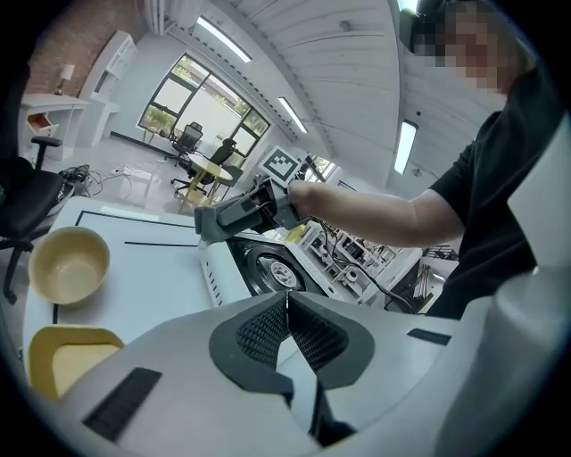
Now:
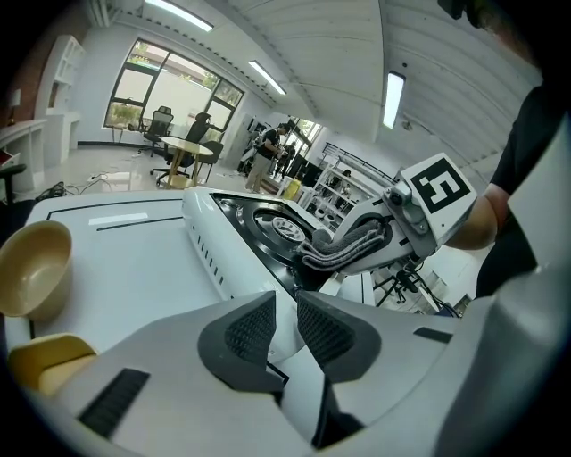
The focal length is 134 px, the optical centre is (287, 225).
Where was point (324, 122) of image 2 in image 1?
[339, 162]
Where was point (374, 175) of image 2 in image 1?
hidden
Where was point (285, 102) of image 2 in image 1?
[306, 139]
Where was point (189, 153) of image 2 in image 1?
[210, 174]
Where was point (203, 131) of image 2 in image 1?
[227, 155]
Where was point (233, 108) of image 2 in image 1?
[258, 137]
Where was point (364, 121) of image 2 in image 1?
[376, 165]
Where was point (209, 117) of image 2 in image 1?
[234, 143]
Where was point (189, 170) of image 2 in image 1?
[207, 188]
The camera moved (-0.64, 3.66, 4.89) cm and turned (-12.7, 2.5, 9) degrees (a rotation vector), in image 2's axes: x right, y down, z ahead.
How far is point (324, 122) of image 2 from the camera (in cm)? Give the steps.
Same point in image 1: (339, 162)
Lens distortion: too large to triangulate
Estimated depth ≈ 357.6 cm
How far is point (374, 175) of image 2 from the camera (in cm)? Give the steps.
Same point in image 1: hidden, so can't triangulate
Estimated depth ≈ 303.3 cm
